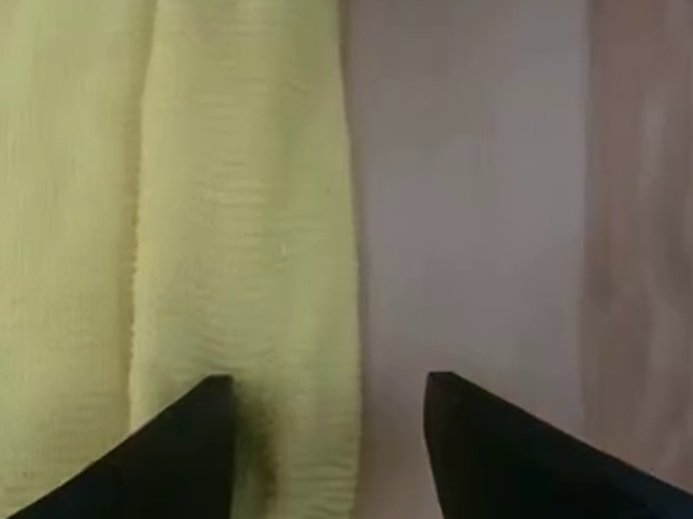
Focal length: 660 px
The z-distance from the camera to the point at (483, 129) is 12.4 centimeters.
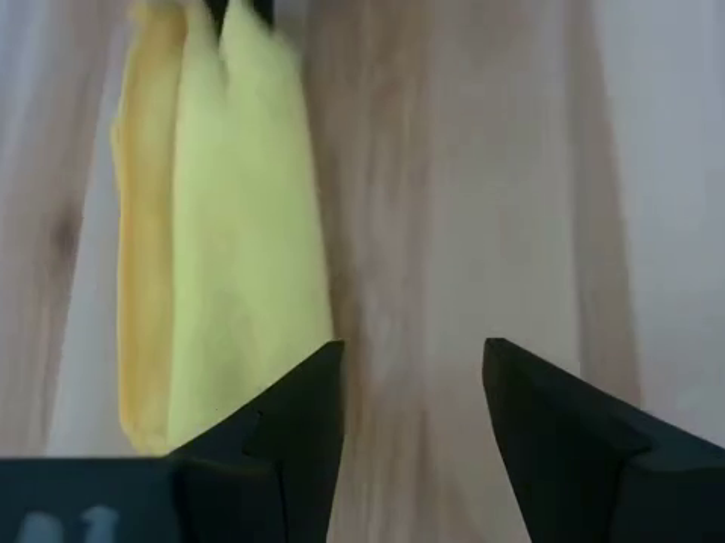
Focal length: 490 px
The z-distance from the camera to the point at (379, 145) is 16.9 centimeters.
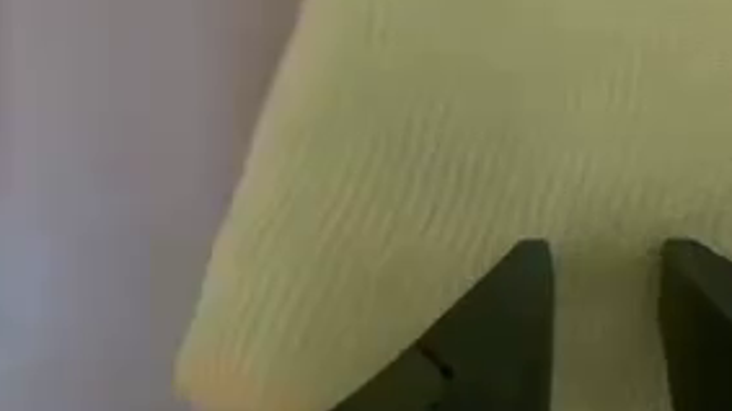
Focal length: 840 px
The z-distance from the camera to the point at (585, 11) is 11.0 centimeters.
